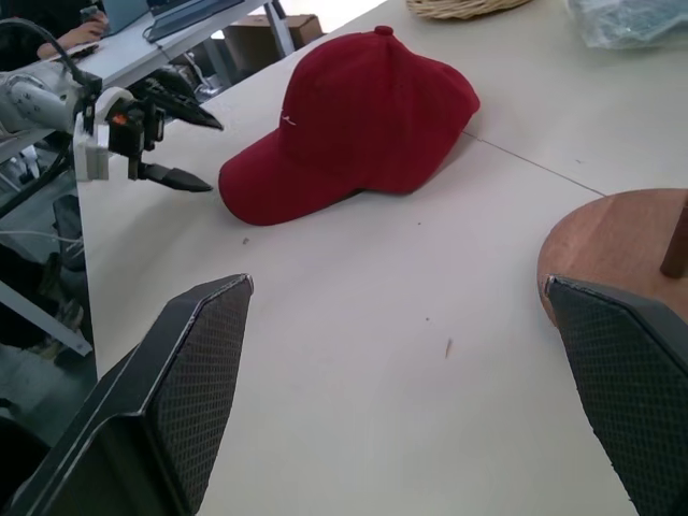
Is the cap at (373, 115) narrow enough for fingers limited to a 9 cm opening? Answer yes or no. Answer: No.
If the hat stand at (625, 242) were picked up and set down at the cap at (373, 115), which way would it have moved across the image: left or right? Answer: left
To get the cap at (373, 115) to the hat stand at (625, 242), which way does it have to go in the frame: down or up? Answer: down
